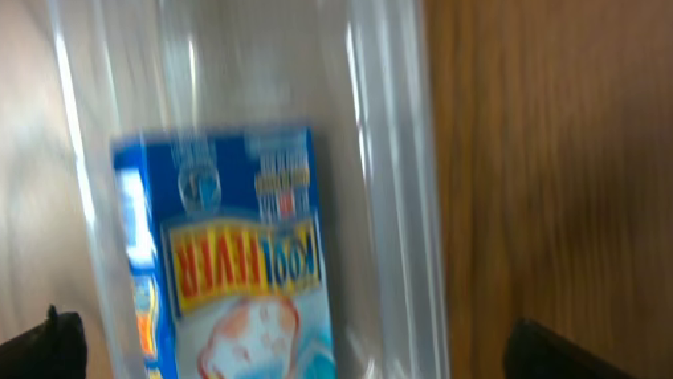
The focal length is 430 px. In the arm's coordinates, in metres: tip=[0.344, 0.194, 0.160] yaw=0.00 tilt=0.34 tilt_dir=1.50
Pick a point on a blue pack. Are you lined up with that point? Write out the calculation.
Blue pack: at (216, 188)
Spot straight below the gripper: (289, 238)
Error right in the image ≈ -0.035 m
Error up in the image ≈ 0.027 m
Image right, in the arm's axes = (cos(yaw), sin(yaw)) = (cos(0.00), sin(0.00)) = (1.000, 0.000)
Image up, in the arm's axes = (-sin(yaw), cos(yaw)) = (0.000, 1.000)
Move = error right × image right + error up × image up = -0.035 × (1.000, 0.000) + 0.027 × (0.000, 1.000) = (-0.035, 0.027) m
Goal = tip + move = (0.344, 0.194) + (-0.035, 0.027) = (0.309, 0.221) m
Distance to move = √((-0.035)² + 0.027²) = 0.044 m
Lined up (within 0.02 m)? 0.044 ≥ 0.02, so no
